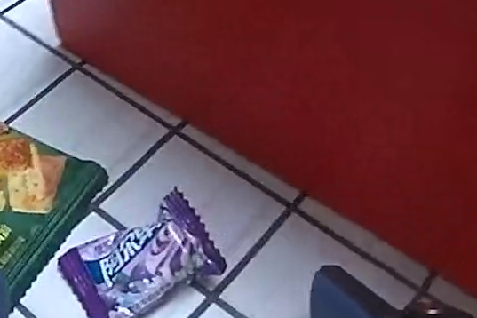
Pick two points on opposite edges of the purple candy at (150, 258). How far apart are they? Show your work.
Physical size ~ 4.0 cm
Endpoints: (80, 300), (204, 227)
Size in pixels = sqrt((204 - 80)**2 + (300 - 227)**2) = 144 px
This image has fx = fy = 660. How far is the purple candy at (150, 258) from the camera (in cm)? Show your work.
Distance = focal length * physical size / size in pixels = 660 * 4.0 / 144 = 18.3 cm
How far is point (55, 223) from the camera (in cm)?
19.2
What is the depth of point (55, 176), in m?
0.198
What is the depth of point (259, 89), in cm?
18.0
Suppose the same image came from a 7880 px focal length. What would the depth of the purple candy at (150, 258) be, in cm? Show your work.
Distance = focal length * physical size / size in pixels = 7880 * 4.0 / 144 = 218.9 cm
